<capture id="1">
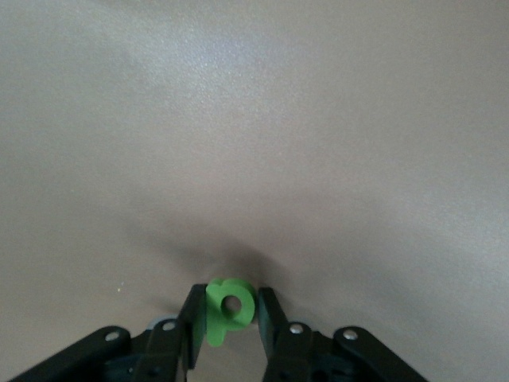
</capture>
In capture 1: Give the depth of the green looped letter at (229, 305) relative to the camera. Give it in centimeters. Roughly 15.3 centimetres
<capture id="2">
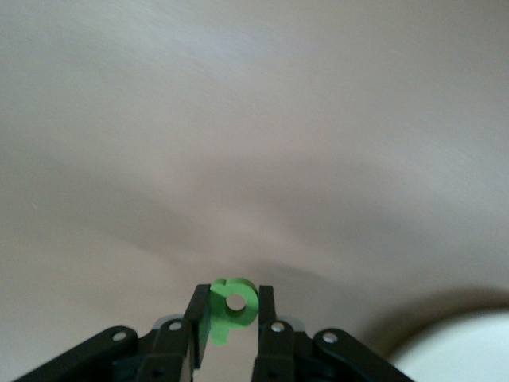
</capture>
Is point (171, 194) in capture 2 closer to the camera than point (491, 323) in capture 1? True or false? False
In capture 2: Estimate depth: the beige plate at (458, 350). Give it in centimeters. Roughly 22.1 centimetres
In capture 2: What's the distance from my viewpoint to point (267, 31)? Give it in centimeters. Roughly 18.6 centimetres
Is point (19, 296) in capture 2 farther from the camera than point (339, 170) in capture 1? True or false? True
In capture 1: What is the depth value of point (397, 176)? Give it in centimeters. Roughly 14.7 centimetres
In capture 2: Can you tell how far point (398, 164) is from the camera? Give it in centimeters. Roughly 20.0 centimetres
